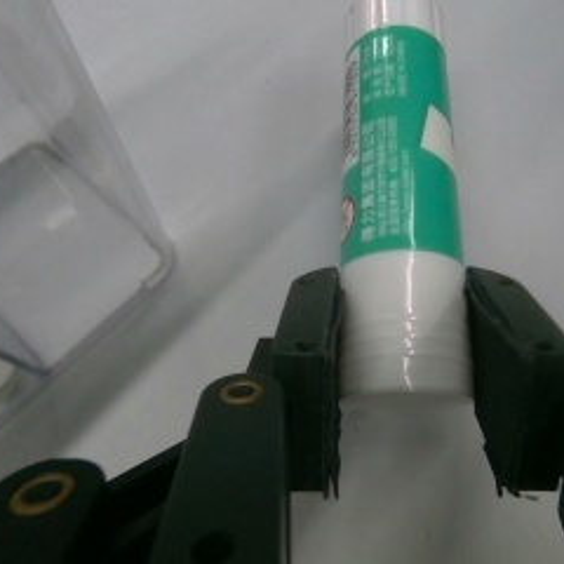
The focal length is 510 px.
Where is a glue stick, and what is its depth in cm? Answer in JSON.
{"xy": [403, 351], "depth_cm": 8.2}
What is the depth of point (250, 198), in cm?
14.4
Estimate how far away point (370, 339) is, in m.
0.084
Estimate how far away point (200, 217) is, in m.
0.140
